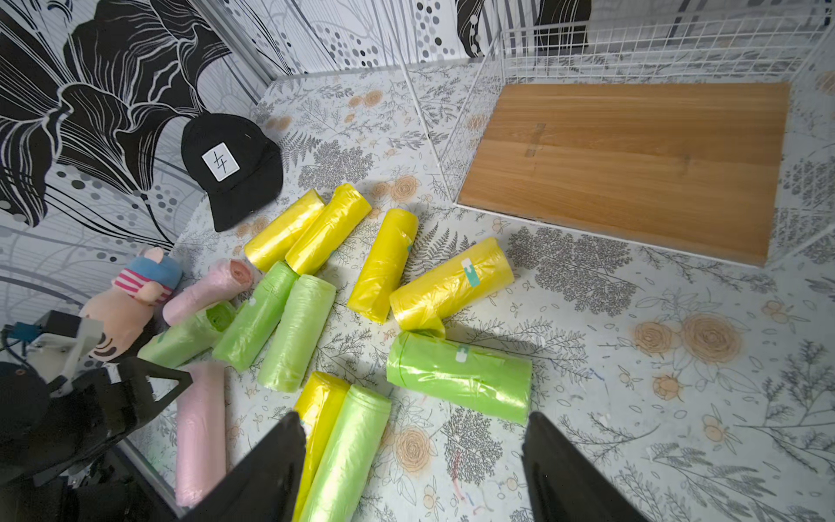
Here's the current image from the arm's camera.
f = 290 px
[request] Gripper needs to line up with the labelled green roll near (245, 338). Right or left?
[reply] left
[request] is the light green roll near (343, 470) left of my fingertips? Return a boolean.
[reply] true
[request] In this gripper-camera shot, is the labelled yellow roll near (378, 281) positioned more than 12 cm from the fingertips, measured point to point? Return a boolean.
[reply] true
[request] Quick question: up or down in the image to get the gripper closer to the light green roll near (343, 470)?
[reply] down
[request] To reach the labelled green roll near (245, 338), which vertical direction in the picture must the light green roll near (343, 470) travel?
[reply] up
